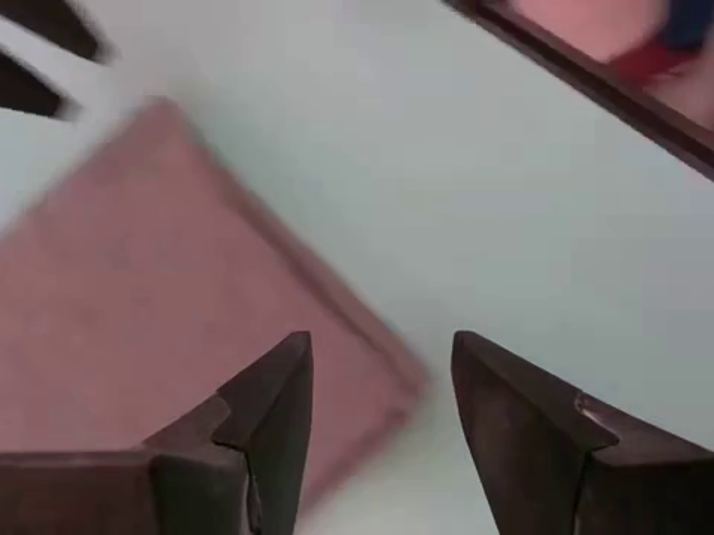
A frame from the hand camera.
Distance of the spot at pixel 174,180 from the lens? Measure in inches. Round it. 10 inches
the camera and the spot at pixel 335,113 more than 5.8 inches apart? yes
Camera distance of the spot at pixel 145,293? Measure in inches. Round it. 10 inches
how far apart the spot at pixel 686,140 and the spot at pixel 335,113
Measure in inches. Round it. 6 inches
